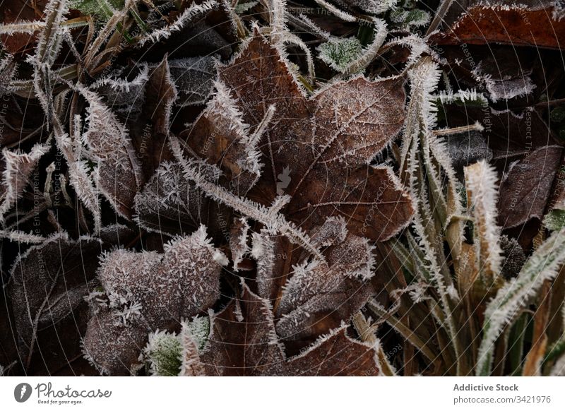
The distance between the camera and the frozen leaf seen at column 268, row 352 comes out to 21.9 centimeters.
